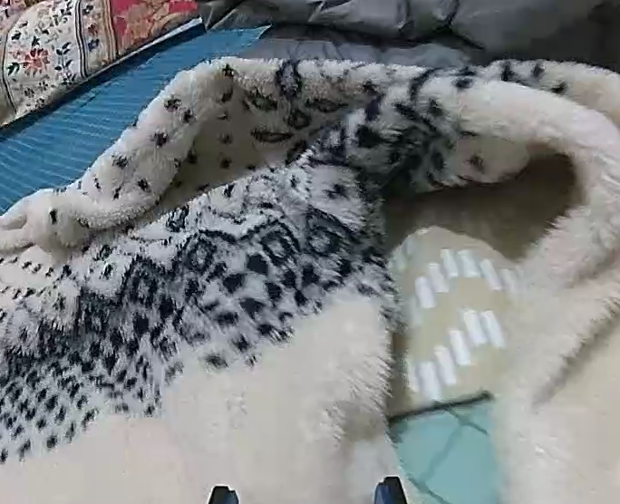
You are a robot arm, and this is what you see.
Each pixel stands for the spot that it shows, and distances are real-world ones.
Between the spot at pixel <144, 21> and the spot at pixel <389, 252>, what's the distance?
55.0cm
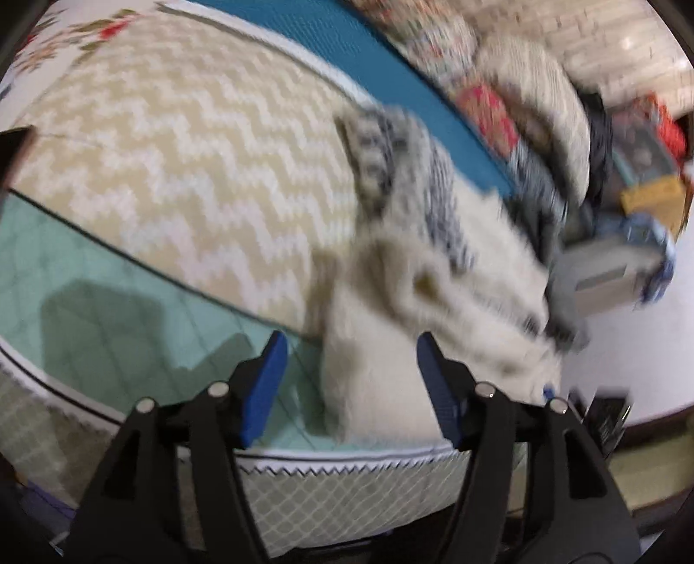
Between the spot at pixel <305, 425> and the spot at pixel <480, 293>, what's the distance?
22.5cm
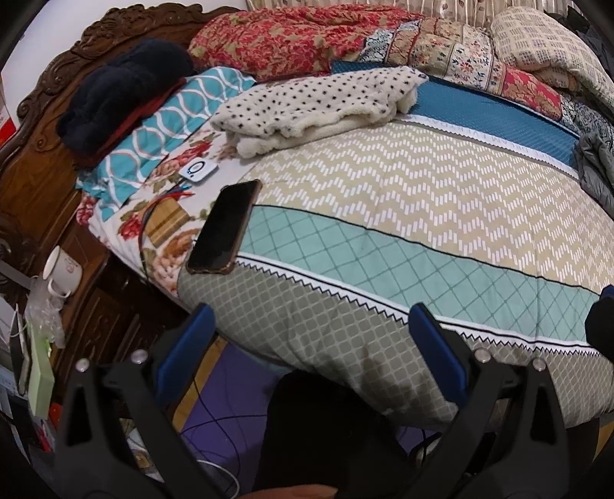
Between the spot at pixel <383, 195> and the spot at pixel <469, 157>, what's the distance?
20.4cm
